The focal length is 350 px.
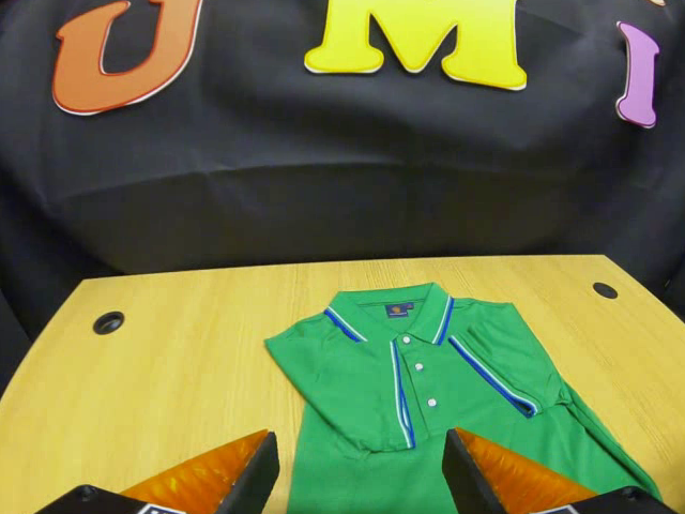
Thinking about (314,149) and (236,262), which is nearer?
(314,149)

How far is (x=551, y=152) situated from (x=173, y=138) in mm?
588

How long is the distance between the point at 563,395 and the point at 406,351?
18.6 centimetres

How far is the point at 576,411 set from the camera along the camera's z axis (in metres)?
0.254

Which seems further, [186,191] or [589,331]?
[186,191]

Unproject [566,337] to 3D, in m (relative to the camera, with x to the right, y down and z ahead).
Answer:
(0.296, 0.113, 0.371)

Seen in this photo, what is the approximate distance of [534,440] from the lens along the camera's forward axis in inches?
9.29

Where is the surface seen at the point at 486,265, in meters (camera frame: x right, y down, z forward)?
(0.246, 0.011, 0.551)

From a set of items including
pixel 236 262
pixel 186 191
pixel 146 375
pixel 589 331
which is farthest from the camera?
pixel 236 262

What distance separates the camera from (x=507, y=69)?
16.00 inches

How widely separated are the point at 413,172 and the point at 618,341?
41.6cm

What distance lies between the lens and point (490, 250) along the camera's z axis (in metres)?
0.582

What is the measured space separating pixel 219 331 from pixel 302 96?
366 mm

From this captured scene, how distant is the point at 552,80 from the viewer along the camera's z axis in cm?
40.6

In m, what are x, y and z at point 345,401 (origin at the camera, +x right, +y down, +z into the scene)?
(0.001, 0.149, 0.288)

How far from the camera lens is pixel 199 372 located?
32.9 cm

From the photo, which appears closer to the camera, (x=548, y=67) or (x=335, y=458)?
(x=335, y=458)

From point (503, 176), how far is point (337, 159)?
0.266m

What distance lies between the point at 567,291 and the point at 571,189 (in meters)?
0.220

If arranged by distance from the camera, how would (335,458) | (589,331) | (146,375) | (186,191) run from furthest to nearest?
1. (186,191)
2. (589,331)
3. (146,375)
4. (335,458)

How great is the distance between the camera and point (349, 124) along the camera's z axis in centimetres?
44.8

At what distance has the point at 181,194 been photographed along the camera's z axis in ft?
1.546

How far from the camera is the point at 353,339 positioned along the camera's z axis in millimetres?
375
